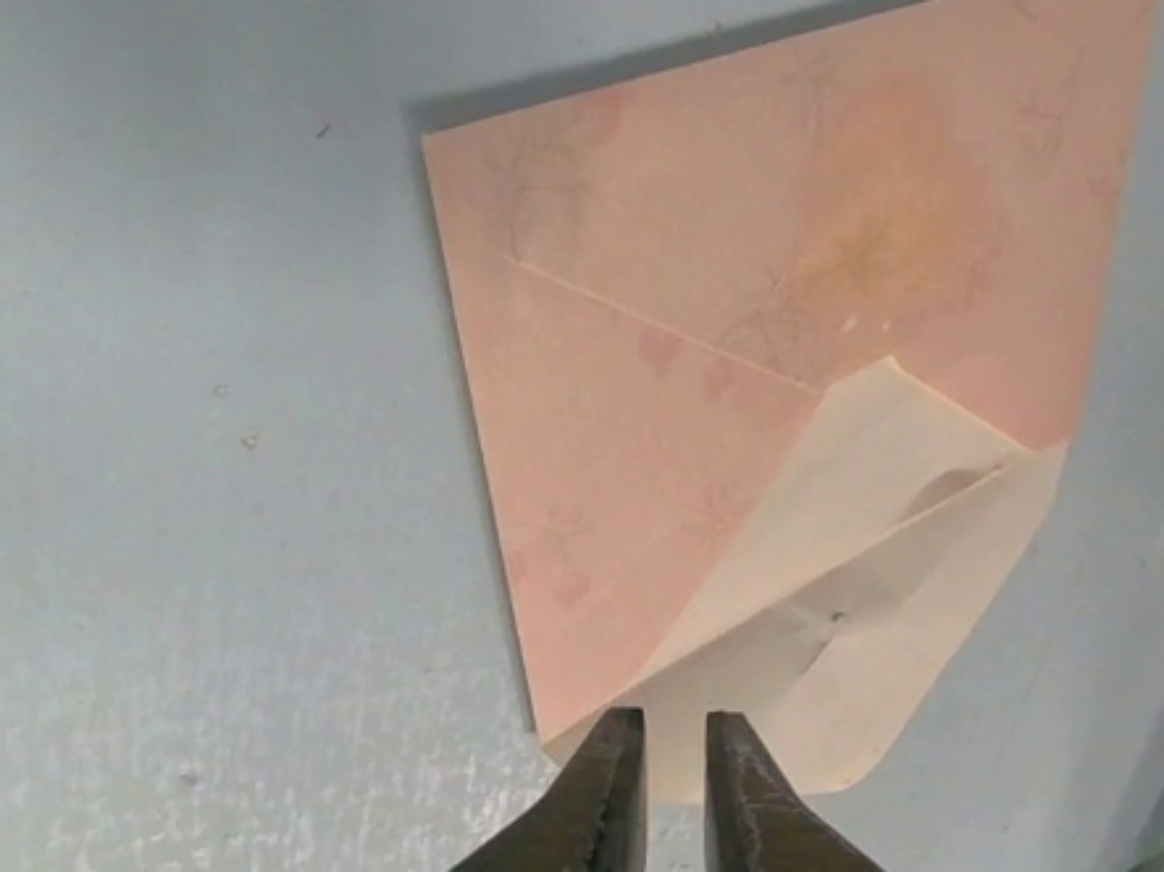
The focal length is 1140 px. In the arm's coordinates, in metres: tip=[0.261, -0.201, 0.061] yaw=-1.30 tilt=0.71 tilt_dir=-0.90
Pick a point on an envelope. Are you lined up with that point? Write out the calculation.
Envelope: at (779, 237)
Where the gripper would land if lowered vertically: (465, 563)
Offset right in the picture ≈ 0.065 m
Offset up in the picture ≈ 0.040 m
Picture right, in the arm's axes = (cos(yaw), sin(yaw)) = (cos(-1.30), sin(-1.30)) = (0.267, -0.964)
Picture up, in the arm's axes = (-sin(yaw), cos(yaw)) = (0.964, 0.267)
Move = offset right · picture right + offset up · picture up = 0.065 · (0.267, -0.964) + 0.040 · (0.964, 0.267) = (0.056, -0.052) m
Target = tip + move = (0.261, -0.201) + (0.056, -0.052) = (0.317, -0.253) m
Distance to move = √(0.056² + (-0.052)²) = 0.076 m
Lined up (within 0.02 m)? 0.076 ≥ 0.02, so no
